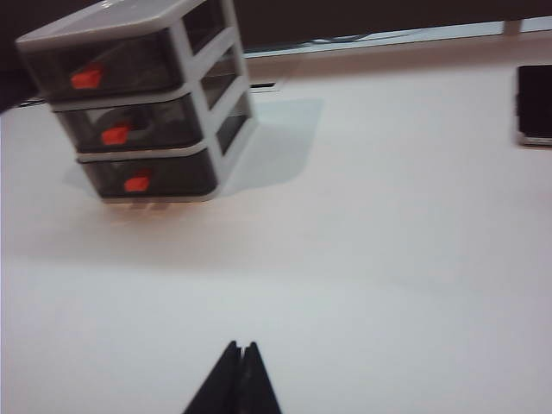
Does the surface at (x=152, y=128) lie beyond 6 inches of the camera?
yes
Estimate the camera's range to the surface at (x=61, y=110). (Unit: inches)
approx. 12.9 inches
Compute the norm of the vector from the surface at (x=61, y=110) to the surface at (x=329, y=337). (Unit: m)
approx. 0.280 meters
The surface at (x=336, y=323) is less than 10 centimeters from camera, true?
no
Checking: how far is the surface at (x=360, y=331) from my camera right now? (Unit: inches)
approx. 9.0 inches
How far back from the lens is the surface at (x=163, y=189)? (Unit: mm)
approx. 366 millimeters
